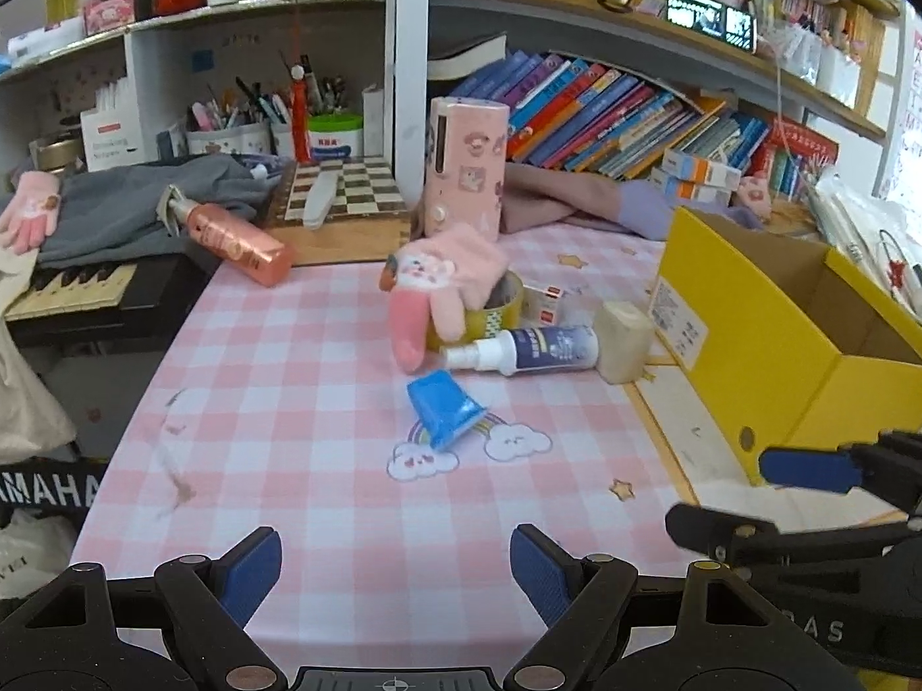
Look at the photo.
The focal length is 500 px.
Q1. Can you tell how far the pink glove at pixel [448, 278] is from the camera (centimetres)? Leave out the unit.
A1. 36

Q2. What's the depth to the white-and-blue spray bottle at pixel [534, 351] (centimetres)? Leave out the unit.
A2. 33

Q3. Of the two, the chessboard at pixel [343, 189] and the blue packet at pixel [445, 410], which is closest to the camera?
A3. blue packet

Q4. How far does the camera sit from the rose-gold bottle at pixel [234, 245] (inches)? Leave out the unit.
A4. 16

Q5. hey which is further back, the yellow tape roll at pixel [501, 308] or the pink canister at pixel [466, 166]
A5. pink canister

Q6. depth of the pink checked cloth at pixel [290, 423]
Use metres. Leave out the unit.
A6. 0.31

